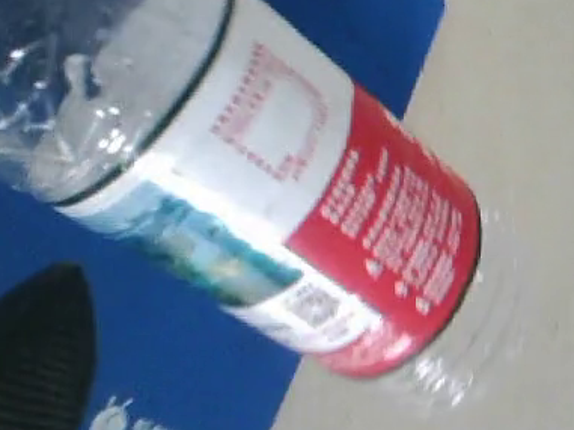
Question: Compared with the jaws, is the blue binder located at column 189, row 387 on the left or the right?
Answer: Left

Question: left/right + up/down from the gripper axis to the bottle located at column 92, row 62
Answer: Left 5 centimetres; up 3 centimetres

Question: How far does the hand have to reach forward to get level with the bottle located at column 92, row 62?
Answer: ~2 centimetres

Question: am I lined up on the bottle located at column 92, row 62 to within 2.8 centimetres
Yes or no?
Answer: No

